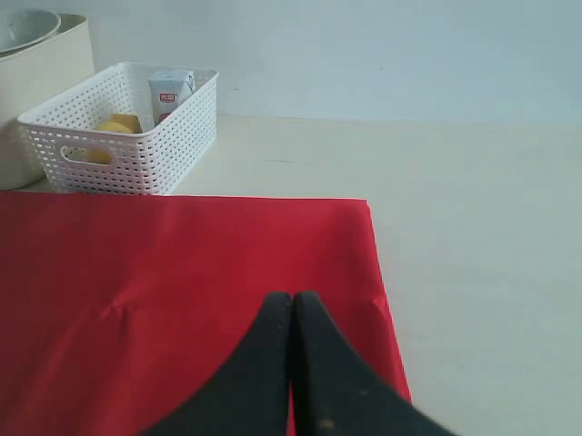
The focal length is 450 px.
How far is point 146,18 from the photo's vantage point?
0.619 meters

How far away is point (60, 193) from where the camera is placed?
46.5 cm

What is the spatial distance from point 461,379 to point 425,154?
1.094ft

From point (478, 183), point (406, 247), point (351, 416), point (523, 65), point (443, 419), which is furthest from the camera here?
point (523, 65)

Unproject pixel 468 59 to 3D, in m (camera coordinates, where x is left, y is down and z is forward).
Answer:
(-0.243, -0.190, 0.611)

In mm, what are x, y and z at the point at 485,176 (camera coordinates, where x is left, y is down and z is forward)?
(-234, -28, 539)

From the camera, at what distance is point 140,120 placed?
64.5 cm

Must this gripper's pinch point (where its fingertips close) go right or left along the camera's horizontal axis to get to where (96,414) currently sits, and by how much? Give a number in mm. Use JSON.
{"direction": "left", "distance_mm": 119}

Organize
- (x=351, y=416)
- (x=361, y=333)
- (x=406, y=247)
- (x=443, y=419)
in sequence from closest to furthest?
(x=351, y=416) → (x=443, y=419) → (x=361, y=333) → (x=406, y=247)

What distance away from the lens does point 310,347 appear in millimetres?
87

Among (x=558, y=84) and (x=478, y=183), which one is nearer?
(x=478, y=183)

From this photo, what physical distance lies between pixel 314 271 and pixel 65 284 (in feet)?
0.665

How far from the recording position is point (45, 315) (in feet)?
1.111

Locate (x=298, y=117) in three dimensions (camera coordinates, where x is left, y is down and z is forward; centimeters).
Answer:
(-1.4, -12.6, 68.0)

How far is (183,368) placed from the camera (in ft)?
0.997

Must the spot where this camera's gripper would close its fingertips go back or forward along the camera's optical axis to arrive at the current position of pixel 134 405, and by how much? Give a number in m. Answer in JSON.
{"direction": "forward", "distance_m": 0.162}

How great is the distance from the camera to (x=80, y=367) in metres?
0.303

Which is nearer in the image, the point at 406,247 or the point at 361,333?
the point at 361,333

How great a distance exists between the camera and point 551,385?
0.307m

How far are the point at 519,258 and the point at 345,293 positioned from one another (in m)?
0.180

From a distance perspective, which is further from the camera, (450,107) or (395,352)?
(450,107)

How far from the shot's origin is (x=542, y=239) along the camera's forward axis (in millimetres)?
440

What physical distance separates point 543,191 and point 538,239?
0.326 feet

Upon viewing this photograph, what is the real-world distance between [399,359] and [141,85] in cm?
50.0

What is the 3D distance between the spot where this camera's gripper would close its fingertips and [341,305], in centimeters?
23.1

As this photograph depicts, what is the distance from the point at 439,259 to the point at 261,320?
0.347 m

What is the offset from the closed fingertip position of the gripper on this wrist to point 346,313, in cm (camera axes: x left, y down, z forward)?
(-4.1, 5.1, 21.6)
